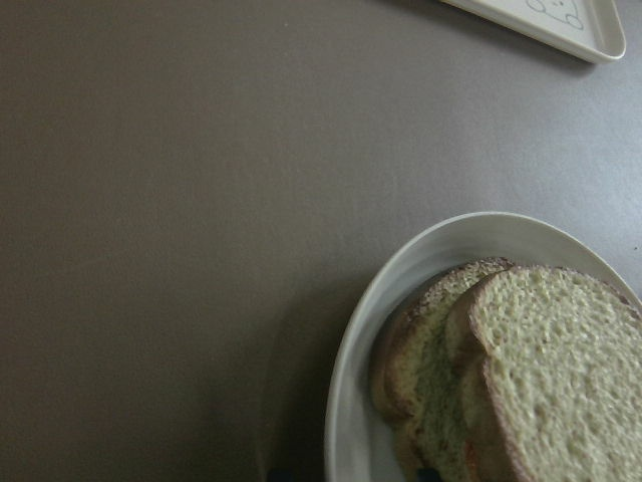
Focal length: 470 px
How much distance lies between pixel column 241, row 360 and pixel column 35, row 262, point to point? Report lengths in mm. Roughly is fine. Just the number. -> 77
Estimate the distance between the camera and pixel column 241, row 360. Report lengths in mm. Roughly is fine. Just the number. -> 171
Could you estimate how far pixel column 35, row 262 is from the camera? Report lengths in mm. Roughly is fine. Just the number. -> 153
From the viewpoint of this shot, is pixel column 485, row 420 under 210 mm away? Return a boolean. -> True
